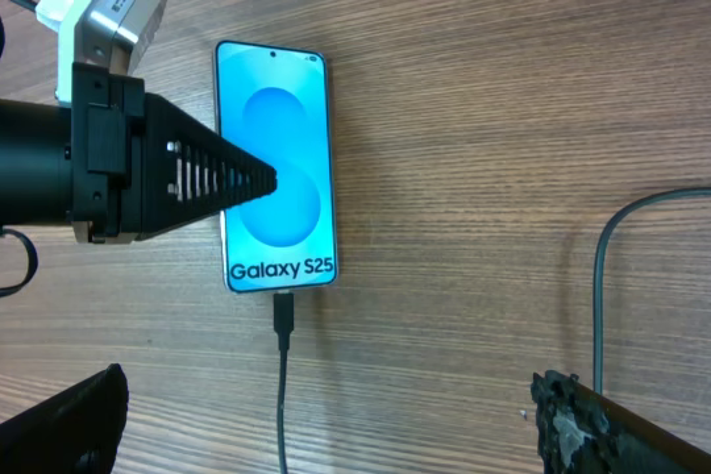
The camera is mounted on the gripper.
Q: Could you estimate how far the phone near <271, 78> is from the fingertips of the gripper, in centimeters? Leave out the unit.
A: 21.0
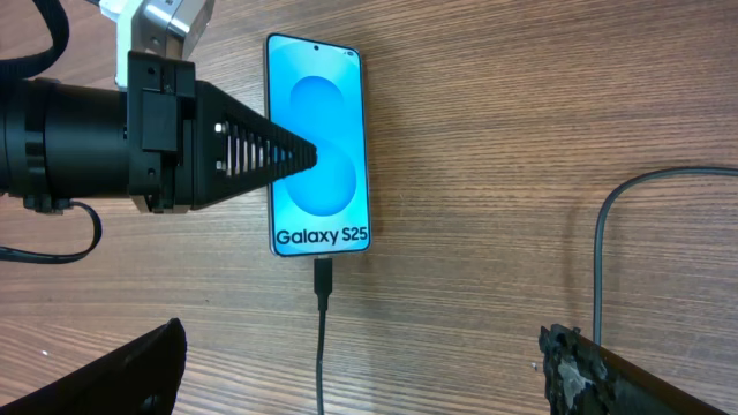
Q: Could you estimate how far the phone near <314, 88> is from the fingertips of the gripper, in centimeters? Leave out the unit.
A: 19.7
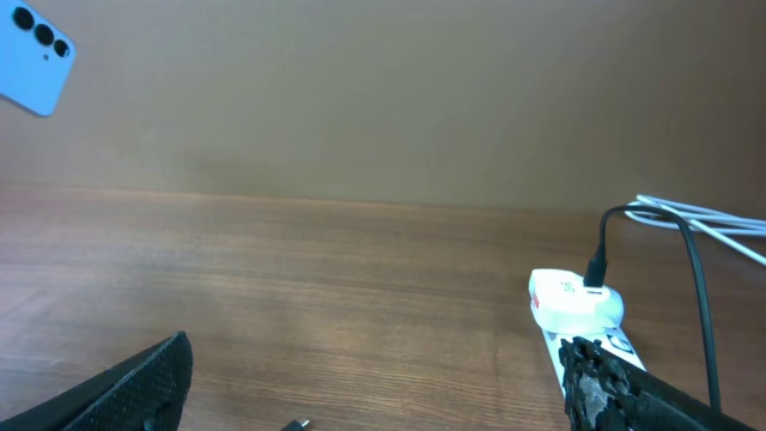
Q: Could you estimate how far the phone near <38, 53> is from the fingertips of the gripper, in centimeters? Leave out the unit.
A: 35.1
